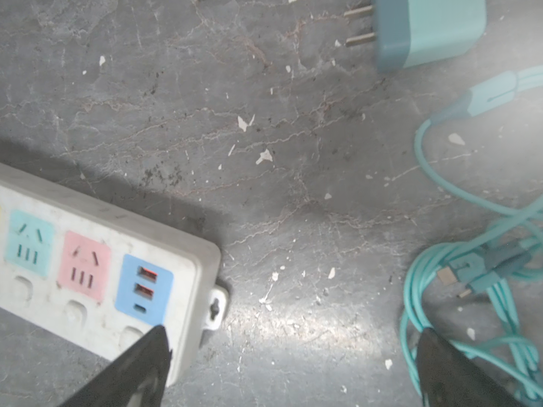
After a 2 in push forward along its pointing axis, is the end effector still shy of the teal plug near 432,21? Yep
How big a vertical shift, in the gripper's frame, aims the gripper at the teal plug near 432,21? Shift 4.0 in up to line up.
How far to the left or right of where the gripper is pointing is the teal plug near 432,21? Should be 2.6 in right.
